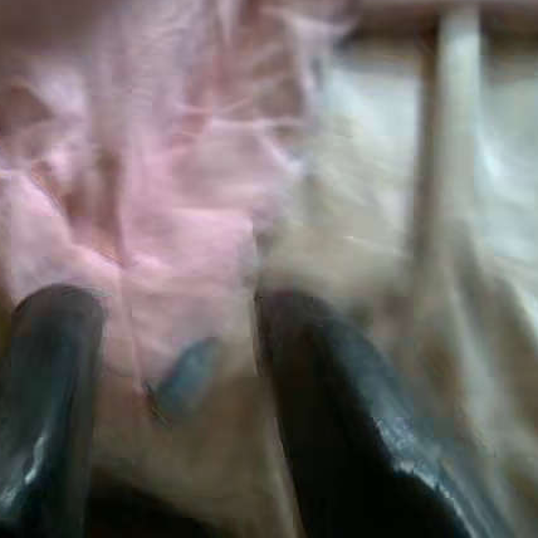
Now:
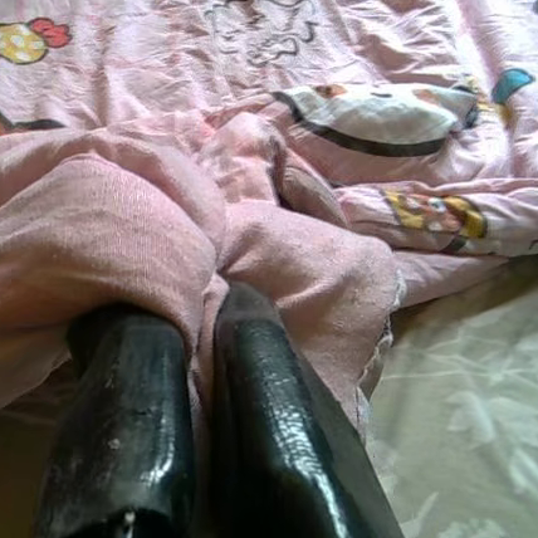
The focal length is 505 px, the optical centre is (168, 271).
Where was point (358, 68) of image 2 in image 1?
out of view
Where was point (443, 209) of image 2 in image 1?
out of view
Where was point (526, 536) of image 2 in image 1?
out of view
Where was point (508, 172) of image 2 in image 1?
out of view
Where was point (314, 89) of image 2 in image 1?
out of view
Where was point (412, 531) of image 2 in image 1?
[506, 208]
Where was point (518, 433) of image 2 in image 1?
out of view
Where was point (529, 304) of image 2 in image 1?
out of view
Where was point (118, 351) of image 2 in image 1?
on the gripper
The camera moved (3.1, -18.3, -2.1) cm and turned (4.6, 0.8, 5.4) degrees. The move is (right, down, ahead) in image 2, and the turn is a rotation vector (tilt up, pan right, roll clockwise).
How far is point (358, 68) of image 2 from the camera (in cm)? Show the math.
Match in image 1: out of view, so can't triangulate
Depth ≈ 52.4 cm
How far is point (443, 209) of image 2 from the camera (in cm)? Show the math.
Match in image 1: out of view, so can't triangulate
Depth ≈ 37.6 cm
